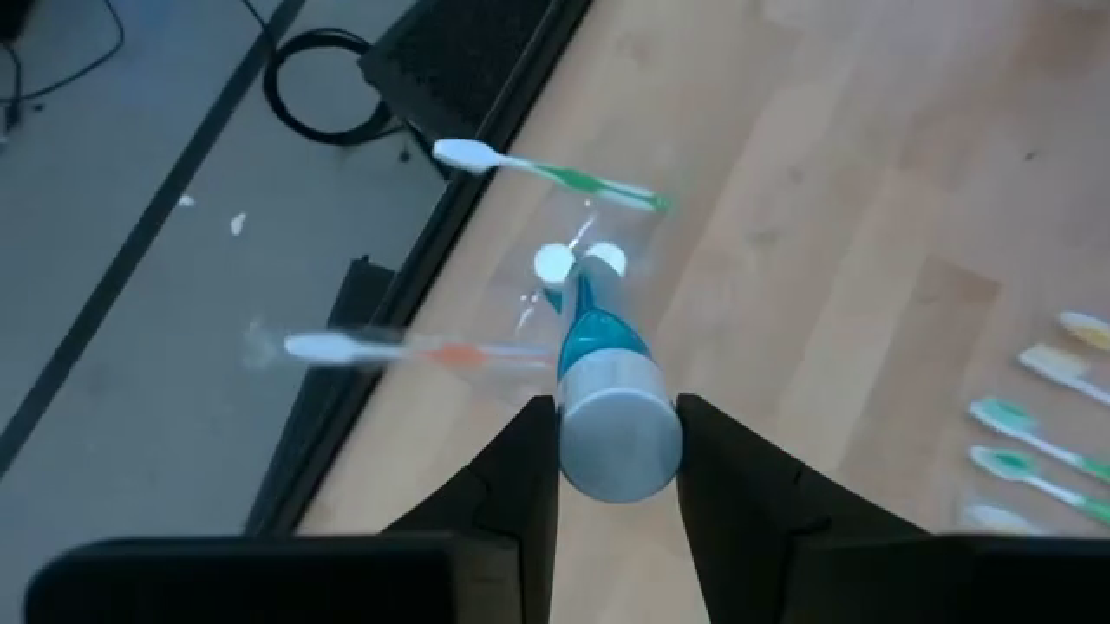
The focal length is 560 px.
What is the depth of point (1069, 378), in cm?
34.2
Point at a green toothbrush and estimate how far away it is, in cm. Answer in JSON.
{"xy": [999, 415], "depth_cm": 34.2}
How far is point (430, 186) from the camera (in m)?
1.316
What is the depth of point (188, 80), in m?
1.477
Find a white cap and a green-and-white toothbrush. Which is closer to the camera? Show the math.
White cap: at (621, 427), depth ≈ 9.4 cm
Green-and-white toothbrush: at (463, 155), depth ≈ 27.7 cm
Comparison: 9.4 < 27.7
Closer: white cap
